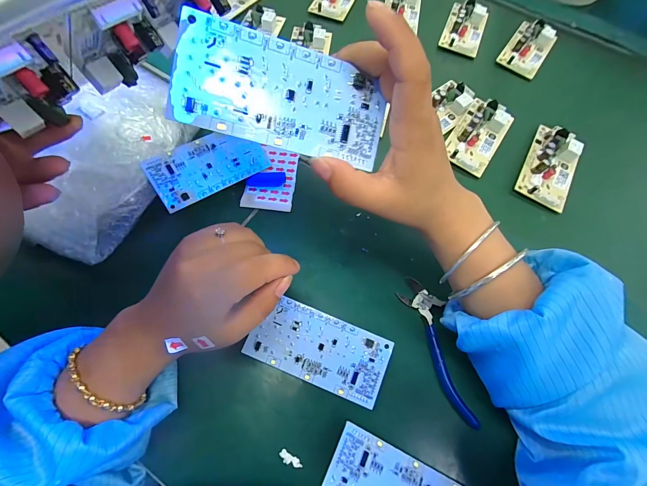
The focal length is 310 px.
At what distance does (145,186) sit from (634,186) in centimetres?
62.2

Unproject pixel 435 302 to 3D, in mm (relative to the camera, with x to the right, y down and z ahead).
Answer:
(103, 55, 288)

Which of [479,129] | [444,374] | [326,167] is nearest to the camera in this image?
[326,167]

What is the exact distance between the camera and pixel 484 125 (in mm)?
379

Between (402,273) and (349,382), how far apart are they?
11.2 centimetres

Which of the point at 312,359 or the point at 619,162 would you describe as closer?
the point at 312,359

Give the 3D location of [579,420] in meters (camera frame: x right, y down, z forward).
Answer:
(0.164, 0.114, 0.200)

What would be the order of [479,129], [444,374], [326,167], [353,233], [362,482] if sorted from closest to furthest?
[326,167] → [362,482] → [444,374] → [353,233] → [479,129]

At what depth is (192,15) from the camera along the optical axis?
0.157 m

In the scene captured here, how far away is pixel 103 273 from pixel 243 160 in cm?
18.2

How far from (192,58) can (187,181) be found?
166mm

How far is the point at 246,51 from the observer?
0.164 meters

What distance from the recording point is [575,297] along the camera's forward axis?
0.606 feet

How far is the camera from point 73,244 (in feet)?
0.907

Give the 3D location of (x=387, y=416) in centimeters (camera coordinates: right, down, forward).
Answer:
(5.4, 14.7, 26.4)

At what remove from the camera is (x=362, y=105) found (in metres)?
0.182

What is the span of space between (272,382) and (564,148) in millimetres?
402

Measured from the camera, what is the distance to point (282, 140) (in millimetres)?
174

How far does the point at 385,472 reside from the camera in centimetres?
23.0

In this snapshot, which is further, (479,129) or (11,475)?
(479,129)

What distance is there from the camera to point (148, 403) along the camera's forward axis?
0.235 meters

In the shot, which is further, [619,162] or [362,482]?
[619,162]

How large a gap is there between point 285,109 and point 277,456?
251 mm
